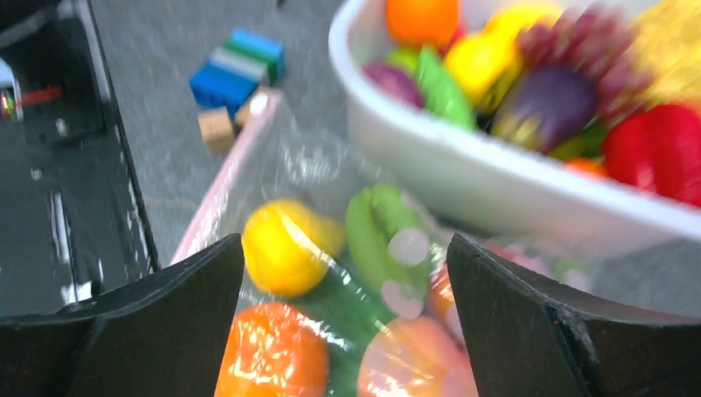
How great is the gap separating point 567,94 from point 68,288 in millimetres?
443

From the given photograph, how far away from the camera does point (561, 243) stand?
1.002 ft

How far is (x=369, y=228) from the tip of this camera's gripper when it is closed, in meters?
0.103

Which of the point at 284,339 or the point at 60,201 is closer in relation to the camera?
the point at 284,339

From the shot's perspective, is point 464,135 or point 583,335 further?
point 464,135

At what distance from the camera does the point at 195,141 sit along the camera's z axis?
1.244 feet

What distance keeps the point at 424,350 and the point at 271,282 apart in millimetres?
108

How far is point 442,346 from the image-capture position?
0.187 m

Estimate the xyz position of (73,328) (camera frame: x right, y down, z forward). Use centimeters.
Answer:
(-4.4, 2.1, 5.7)

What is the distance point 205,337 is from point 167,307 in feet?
0.091

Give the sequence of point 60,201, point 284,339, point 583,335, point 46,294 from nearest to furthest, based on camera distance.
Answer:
point 583,335
point 284,339
point 46,294
point 60,201

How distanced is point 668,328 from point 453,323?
0.160 metres

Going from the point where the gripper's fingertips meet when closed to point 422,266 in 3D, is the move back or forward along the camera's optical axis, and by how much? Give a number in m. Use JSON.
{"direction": "forward", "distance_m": 0.072}

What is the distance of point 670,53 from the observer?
0.907ft

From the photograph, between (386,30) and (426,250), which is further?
(386,30)

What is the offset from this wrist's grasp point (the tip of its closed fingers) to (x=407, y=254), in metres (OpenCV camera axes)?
(0.039, 0.018, 0.077)

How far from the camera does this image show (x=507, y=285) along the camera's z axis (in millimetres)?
92

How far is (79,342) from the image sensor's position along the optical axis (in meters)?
0.058

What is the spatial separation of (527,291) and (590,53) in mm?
287

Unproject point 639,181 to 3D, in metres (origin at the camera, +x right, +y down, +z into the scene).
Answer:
(0.212, -0.013, 0.259)

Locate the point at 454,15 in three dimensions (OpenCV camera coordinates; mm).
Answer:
(100, -175, 337)

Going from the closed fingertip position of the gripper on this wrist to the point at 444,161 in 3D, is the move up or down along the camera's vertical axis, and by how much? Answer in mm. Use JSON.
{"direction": "up", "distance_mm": 43}

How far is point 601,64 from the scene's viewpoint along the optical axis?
0.940ft

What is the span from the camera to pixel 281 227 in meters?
0.244

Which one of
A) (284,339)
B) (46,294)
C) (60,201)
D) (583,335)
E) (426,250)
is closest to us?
(583,335)

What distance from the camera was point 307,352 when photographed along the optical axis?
201mm

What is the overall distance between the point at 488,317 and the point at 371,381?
10.4 centimetres
